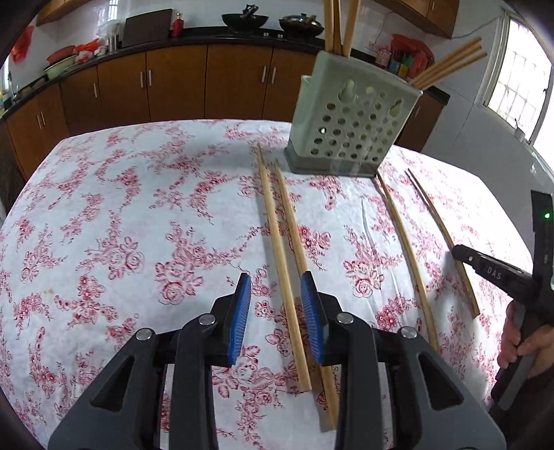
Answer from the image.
Distance of the point at [259, 402] from camera < 2 in? (yes/no) No.
Say the depth of the point at [373, 192]. Round it. 10 in.
Give the depth of the point at [355, 246] relative to the camera. Round it. 8 in.
